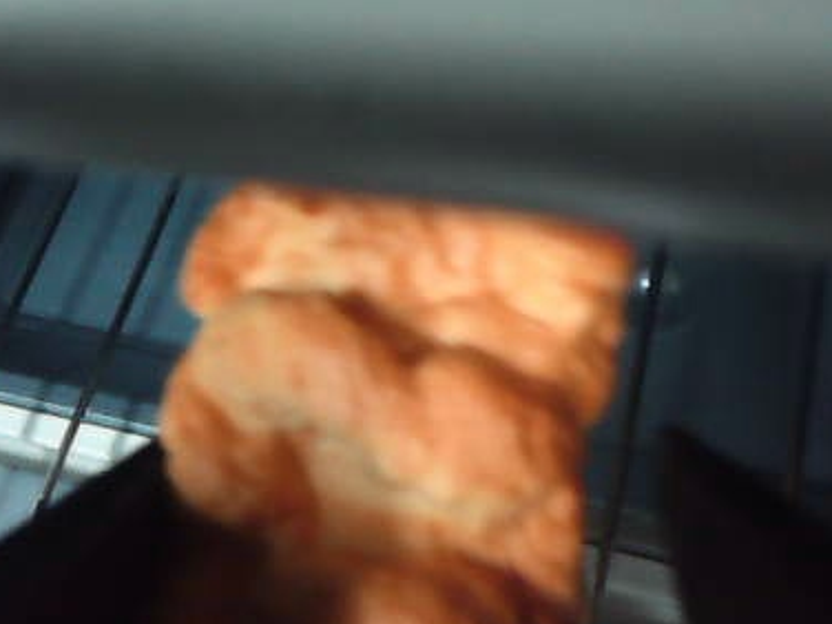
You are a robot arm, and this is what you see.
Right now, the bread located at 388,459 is 2.4 centimeters from the gripper tips.
